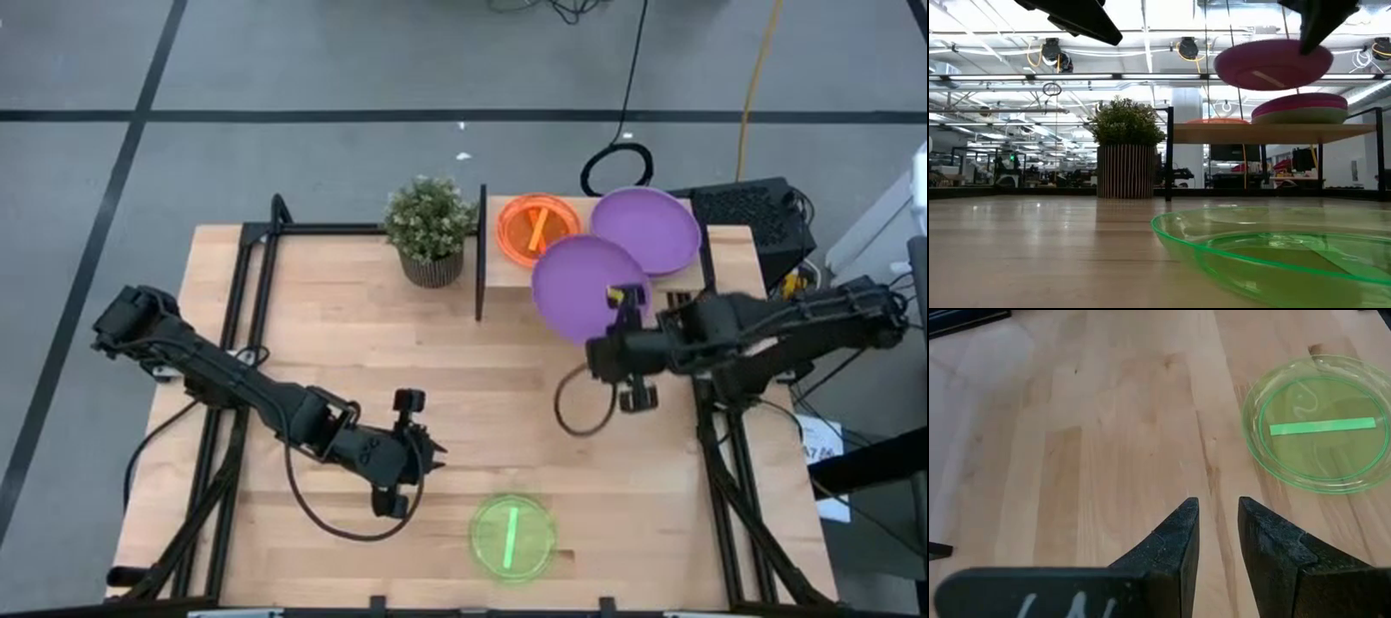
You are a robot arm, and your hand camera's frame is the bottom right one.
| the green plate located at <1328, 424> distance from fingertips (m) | 0.217 |
